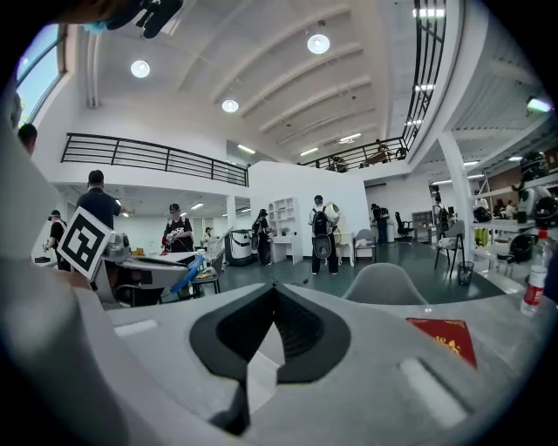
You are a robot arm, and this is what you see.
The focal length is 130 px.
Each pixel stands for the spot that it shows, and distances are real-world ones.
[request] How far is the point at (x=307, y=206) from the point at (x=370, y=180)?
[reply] ~225.9 cm
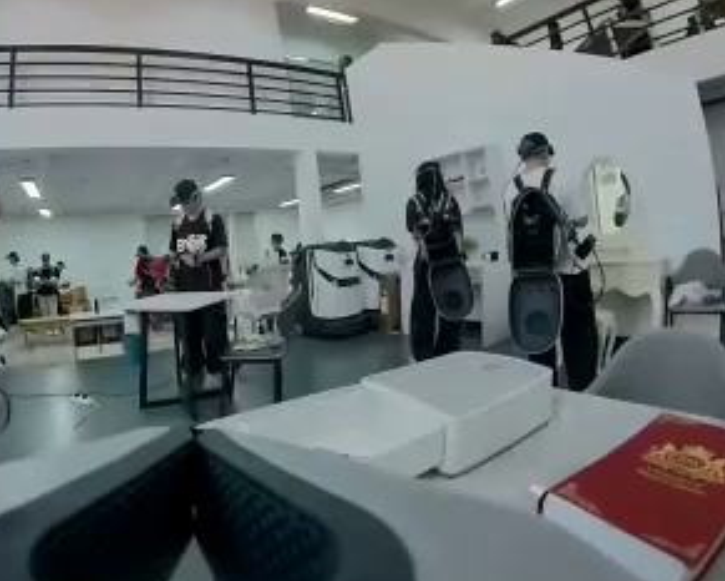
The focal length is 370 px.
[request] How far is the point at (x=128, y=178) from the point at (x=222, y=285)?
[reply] ~285.4 cm
